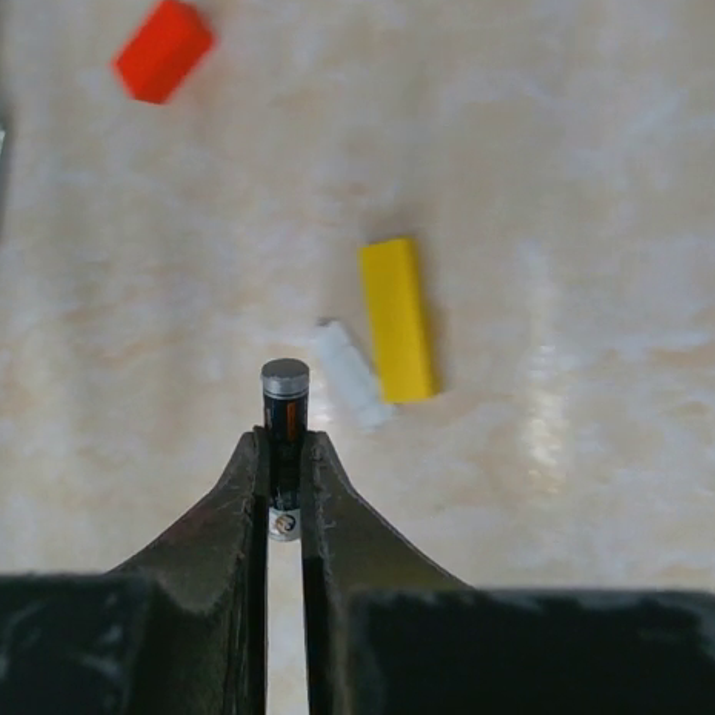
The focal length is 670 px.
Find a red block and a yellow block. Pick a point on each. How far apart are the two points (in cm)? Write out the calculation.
Red block: at (174, 39), depth ≈ 33.6 cm
Yellow block: at (391, 276), depth ≈ 30.7 cm
Gap in the image plane ≈ 16.3 cm
Depth gap = 33.6 − 30.7 = 2.9 cm
Total distance = √(gap in the image plane² + depth gap²) = √(16.3² + 2.9²) = 16.6 cm
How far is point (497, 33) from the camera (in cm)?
28.2
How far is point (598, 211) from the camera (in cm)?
27.2
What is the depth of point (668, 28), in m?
0.251
